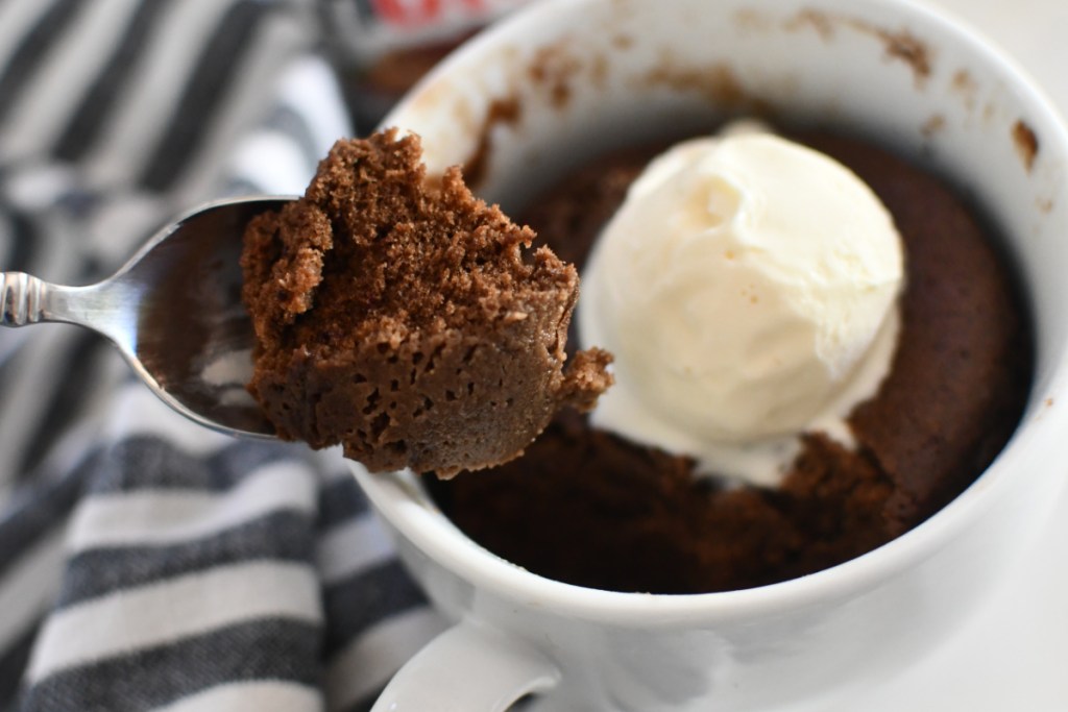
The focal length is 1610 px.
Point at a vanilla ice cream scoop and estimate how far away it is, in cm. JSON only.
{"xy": [742, 301], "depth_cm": 20.9}
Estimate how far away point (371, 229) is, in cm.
19.7
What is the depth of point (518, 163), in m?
0.26
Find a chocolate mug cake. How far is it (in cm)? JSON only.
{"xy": [828, 482], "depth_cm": 21.1}
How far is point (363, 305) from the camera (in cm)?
19.2
